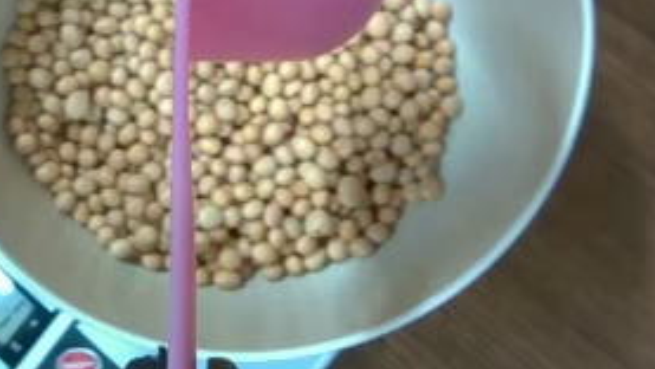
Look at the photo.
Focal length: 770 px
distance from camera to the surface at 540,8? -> The camera is 205 mm from the surface at 540,8.
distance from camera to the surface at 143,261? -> The camera is 222 mm from the surface at 143,261.
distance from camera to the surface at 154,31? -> The camera is 227 mm from the surface at 154,31.
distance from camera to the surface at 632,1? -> The camera is 300 mm from the surface at 632,1.
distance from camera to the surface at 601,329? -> The camera is 283 mm from the surface at 601,329.
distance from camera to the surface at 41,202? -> The camera is 212 mm from the surface at 41,202.
